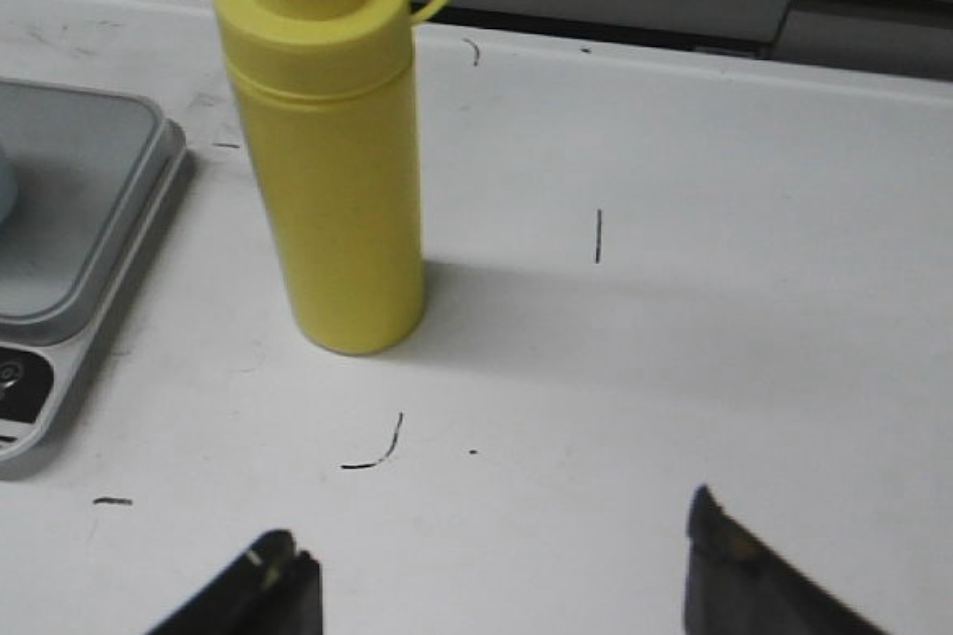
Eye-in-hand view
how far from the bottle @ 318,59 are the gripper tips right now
roughly 18.6 cm
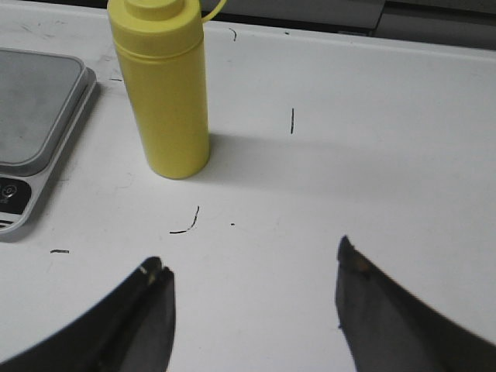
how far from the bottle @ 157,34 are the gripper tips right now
roughly 18.7 cm
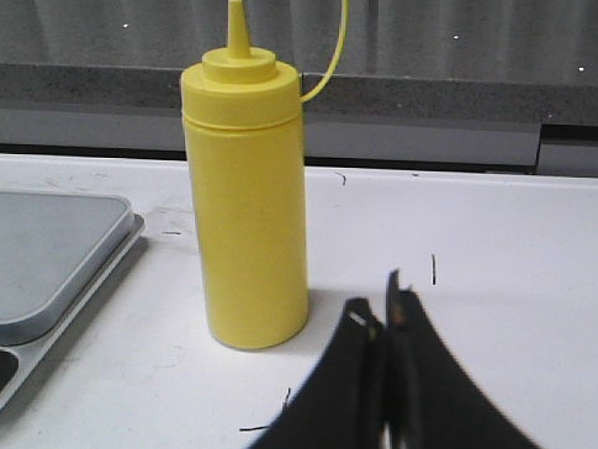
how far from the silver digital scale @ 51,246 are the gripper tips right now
roughly 35.4 cm
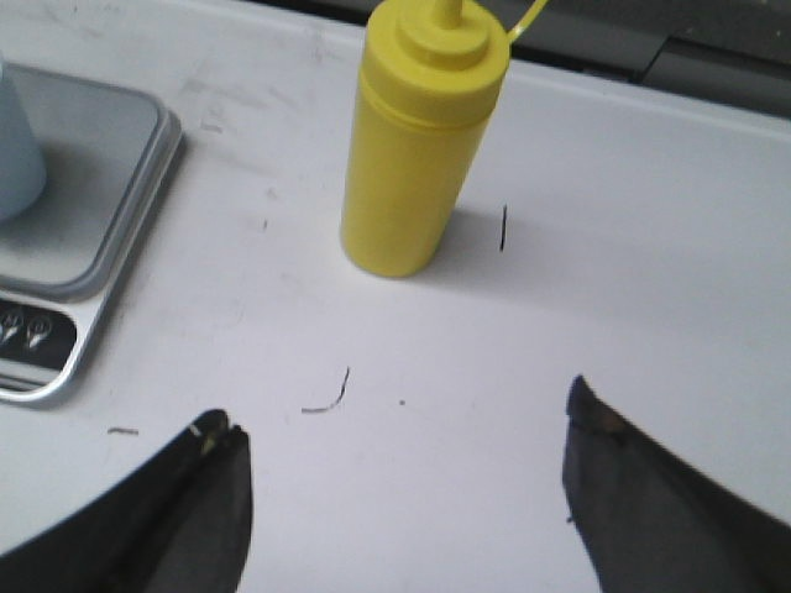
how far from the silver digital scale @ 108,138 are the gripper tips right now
roughly 31.3 cm
